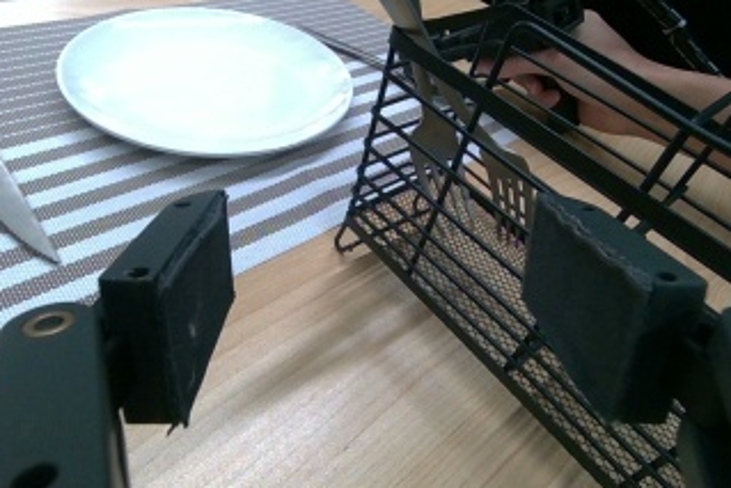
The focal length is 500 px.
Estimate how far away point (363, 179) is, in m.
0.228
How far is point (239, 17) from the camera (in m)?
0.419
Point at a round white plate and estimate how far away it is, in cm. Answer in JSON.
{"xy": [205, 81], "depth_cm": 36.3}
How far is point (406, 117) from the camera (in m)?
0.384
